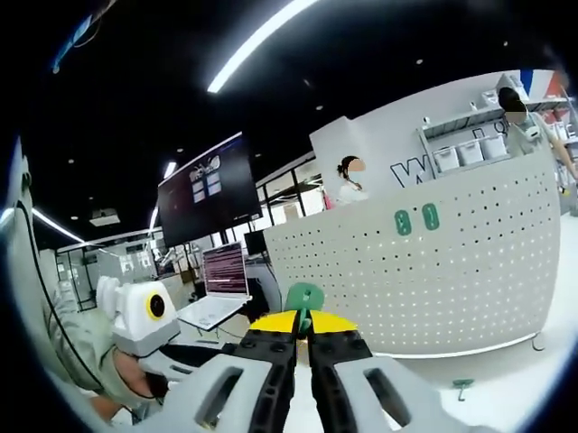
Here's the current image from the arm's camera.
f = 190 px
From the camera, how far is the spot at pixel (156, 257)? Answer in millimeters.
4033
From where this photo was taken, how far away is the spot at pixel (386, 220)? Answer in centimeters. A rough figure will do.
31
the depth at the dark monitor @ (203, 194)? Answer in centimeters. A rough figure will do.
71
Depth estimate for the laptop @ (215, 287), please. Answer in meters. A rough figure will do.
0.83
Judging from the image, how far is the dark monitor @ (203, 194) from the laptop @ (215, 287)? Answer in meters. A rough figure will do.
0.45
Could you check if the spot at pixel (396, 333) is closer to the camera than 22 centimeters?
Nope.
